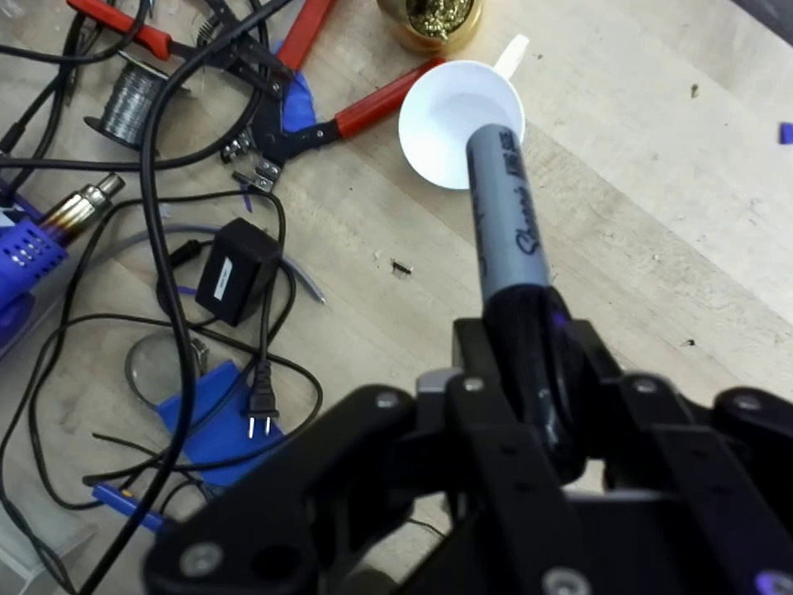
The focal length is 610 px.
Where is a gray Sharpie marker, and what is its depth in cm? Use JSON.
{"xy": [508, 211], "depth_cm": 18.5}
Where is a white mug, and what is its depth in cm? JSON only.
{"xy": [434, 116], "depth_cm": 35.9}
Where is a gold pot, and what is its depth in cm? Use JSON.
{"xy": [416, 40], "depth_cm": 39.0}
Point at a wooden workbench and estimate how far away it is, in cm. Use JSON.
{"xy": [667, 273], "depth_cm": 41.9}
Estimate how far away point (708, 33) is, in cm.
39.7
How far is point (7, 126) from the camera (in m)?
0.478
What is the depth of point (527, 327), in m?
0.152
